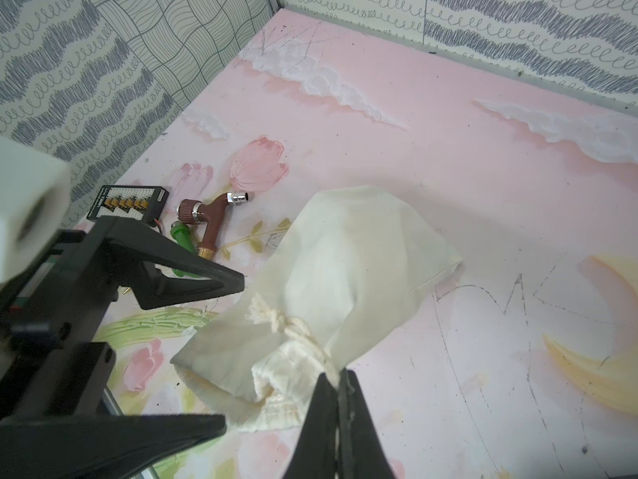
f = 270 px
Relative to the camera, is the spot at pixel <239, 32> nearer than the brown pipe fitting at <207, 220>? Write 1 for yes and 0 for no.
0
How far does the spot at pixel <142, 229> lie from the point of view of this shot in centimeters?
17.0
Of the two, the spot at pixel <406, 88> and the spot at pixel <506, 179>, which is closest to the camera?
spot at pixel <506, 179>
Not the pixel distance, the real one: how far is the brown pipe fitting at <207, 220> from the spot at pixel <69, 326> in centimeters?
31.0
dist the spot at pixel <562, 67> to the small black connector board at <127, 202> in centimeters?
73.4
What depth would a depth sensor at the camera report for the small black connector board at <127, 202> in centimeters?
49.3
